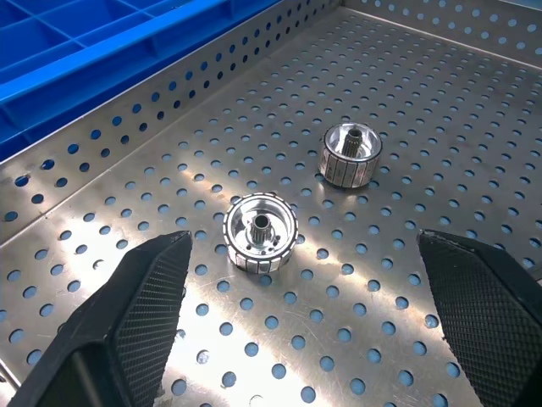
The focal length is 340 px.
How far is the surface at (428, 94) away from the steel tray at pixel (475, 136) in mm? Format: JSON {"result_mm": 61}
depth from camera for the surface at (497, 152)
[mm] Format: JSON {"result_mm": 261}
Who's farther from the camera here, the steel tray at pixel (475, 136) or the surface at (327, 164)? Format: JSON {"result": "steel tray at pixel (475, 136)"}
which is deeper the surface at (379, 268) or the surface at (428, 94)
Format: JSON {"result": "surface at (428, 94)"}
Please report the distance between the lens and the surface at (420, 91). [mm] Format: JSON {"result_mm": 309}
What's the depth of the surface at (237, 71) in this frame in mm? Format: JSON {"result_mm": 309}
